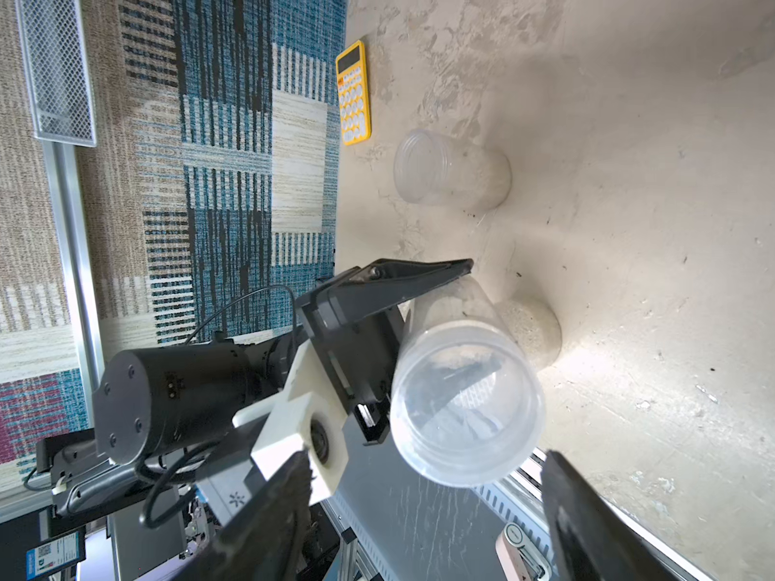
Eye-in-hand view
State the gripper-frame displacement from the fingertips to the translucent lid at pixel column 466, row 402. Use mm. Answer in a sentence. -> Relative to the jaws and in their own frame, the translucent lid at pixel column 466, row 402 is 13 mm right, 1 mm up and 25 mm forward.
